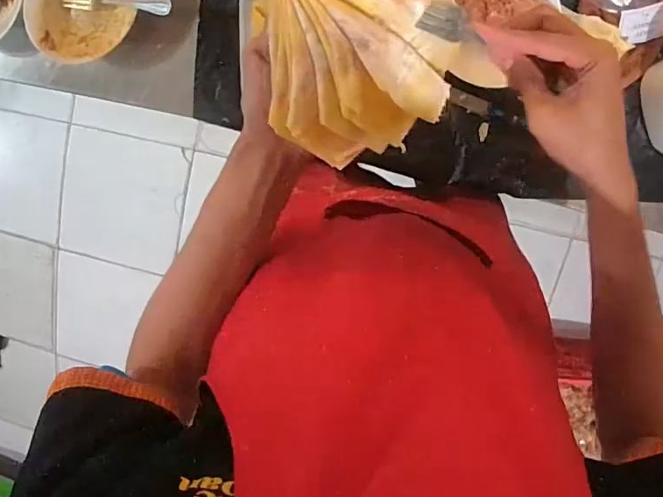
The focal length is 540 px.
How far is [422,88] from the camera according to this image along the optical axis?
1.106ft

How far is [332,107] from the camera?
32.8cm

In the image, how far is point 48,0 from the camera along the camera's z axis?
0.561m

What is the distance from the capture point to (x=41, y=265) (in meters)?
1.582

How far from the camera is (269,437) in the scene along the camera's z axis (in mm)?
274

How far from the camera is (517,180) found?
670mm

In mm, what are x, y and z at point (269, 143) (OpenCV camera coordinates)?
(-45, -76, 385)

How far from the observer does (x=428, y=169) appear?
2.429 feet

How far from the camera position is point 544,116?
335 mm

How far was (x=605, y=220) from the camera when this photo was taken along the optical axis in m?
0.355

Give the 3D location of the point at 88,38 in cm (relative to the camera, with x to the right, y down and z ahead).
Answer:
(-30.8, -25.6, 59.0)

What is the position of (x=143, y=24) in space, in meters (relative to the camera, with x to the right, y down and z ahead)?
(-0.237, -0.273, 0.602)
